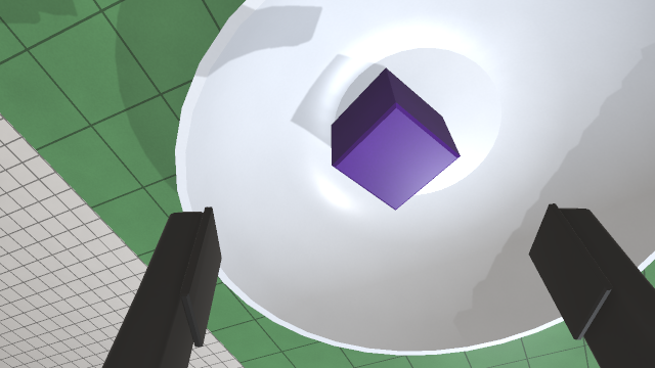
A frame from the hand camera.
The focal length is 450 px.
Looking at this photo, is the block @ (391,141) or the spot at pixel (485,248) farther from where the picture was taken? Tell me briefly.
That's the spot at pixel (485,248).

At what distance from the camera does the bowl @ (474,225) appear? Tell me briefly.
About 200mm.

Need depth of the spot at pixel (117,214) from the camera. Tell me briefly.
About 211mm from the camera.

In this photo, does the spot at pixel (564,95) lie less than 300mm from the point the shot was taken from? Return a boolean.
True

